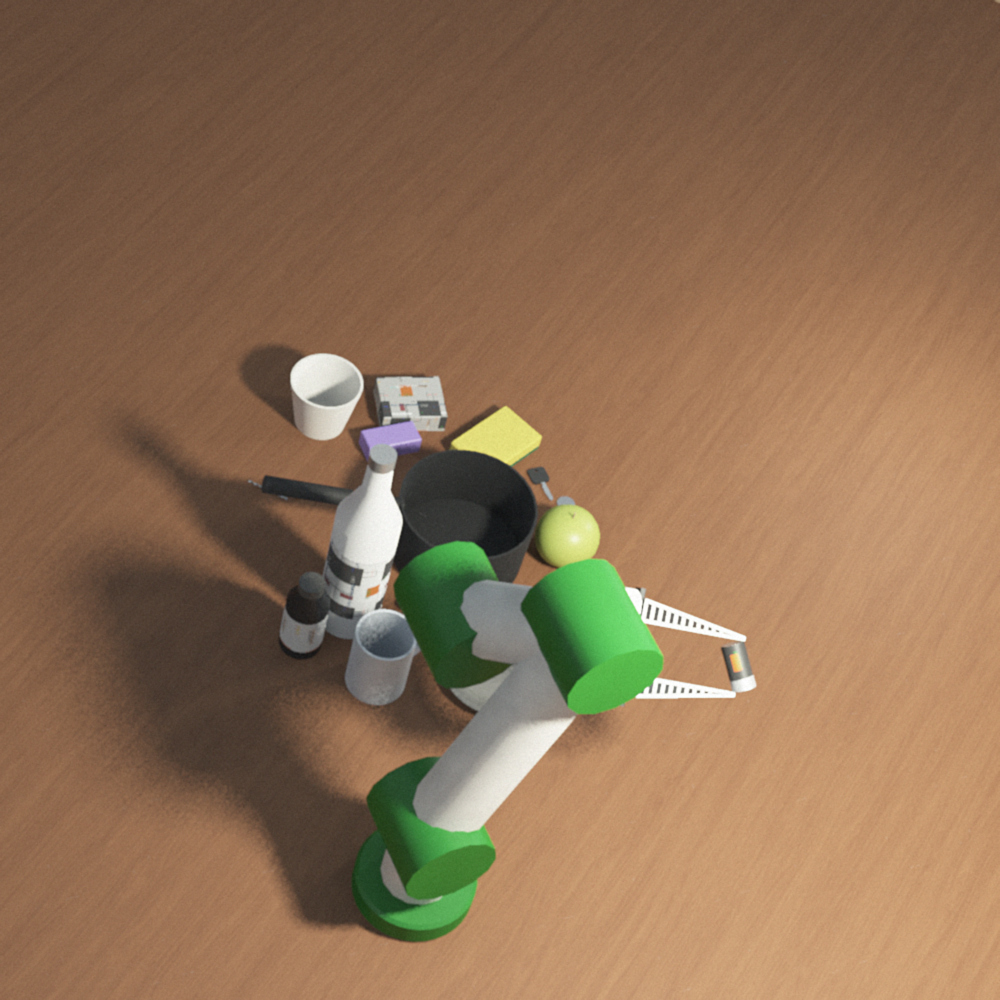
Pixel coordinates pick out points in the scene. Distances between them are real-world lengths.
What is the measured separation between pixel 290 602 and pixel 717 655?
544 mm

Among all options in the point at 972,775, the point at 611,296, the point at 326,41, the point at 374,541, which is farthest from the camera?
the point at 326,41

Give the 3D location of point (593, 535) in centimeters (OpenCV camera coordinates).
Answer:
(11.5, 4.4, 279.3)

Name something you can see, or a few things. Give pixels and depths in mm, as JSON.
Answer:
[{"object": "sponge", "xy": [500, 437], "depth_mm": 2915}, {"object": "mug", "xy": [380, 657], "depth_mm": 2584}]

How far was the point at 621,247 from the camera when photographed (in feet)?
10.54

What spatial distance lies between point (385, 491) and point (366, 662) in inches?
8.18

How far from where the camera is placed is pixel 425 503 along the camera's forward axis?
9.352 ft

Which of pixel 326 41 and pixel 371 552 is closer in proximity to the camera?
pixel 371 552

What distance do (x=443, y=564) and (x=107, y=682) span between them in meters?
0.50

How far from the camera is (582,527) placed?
2.79 metres

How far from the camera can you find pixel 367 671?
2.61 m

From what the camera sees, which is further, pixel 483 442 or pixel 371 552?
pixel 483 442

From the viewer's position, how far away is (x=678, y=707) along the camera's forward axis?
2.73 m

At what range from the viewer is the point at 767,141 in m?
3.42

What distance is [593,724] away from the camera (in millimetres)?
2693

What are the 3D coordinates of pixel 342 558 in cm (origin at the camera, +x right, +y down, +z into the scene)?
(-18.0, 6.7, 259.6)

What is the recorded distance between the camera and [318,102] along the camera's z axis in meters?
3.29

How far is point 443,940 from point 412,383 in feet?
2.57
